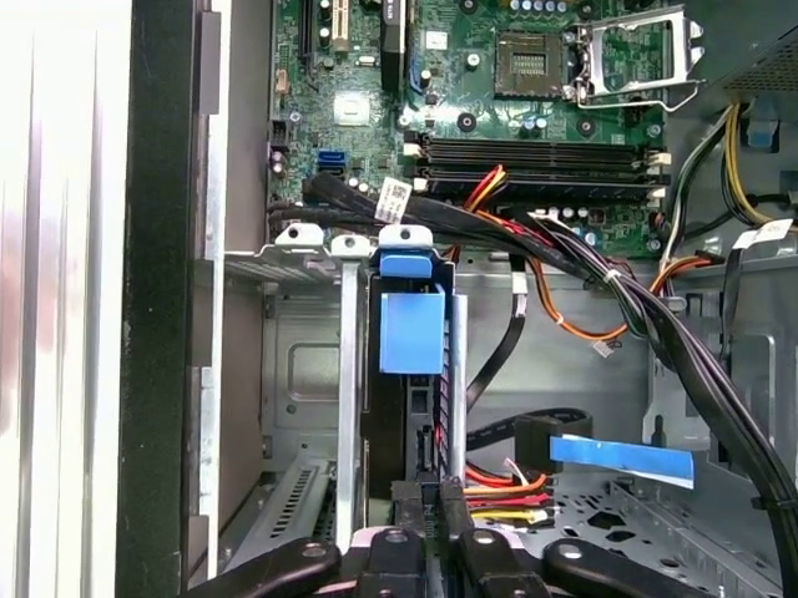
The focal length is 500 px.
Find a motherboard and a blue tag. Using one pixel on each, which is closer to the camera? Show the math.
Motherboard: at (499, 74), depth ≈ 30.3 cm
Blue tag: at (621, 461), depth ≈ 12.0 cm
Comparison: 12.0 < 30.3
Closer to the camera: blue tag
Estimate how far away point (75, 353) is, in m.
0.31
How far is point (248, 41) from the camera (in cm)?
25.7
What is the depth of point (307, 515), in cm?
22.6
